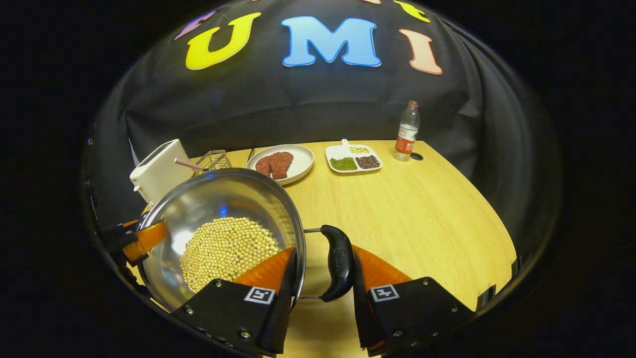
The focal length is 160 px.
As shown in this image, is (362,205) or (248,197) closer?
(248,197)

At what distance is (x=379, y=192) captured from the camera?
36.5cm

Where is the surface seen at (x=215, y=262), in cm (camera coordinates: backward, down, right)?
(-15.7, 12.3, -14.0)

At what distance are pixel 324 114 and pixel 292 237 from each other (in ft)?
1.66

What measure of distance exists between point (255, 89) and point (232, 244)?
53.4 cm

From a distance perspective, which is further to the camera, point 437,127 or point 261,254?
point 437,127

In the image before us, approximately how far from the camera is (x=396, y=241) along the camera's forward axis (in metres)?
0.26

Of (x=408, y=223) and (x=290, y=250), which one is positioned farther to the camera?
(x=408, y=223)

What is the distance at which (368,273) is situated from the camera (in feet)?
0.28

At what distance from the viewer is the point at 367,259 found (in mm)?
105

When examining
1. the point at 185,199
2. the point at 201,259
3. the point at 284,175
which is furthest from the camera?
the point at 284,175

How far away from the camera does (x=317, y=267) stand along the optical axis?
0.750ft

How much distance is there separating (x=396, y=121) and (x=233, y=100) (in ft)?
2.06

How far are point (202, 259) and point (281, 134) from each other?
52.9 cm

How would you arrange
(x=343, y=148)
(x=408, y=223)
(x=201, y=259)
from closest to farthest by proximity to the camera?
(x=201, y=259)
(x=408, y=223)
(x=343, y=148)

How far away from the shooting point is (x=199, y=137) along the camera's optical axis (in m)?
0.53

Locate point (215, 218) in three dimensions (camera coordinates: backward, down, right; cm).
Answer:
(-21.8, 6.6, -16.9)

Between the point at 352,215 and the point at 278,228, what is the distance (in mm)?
178

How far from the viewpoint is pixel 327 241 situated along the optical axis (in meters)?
0.27

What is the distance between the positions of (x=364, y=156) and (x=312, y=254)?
35.9 cm

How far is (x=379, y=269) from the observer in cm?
9.0

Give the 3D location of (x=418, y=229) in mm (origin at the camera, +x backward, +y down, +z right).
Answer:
(-268, 109, 202)

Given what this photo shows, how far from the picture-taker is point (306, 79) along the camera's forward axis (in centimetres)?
42.8
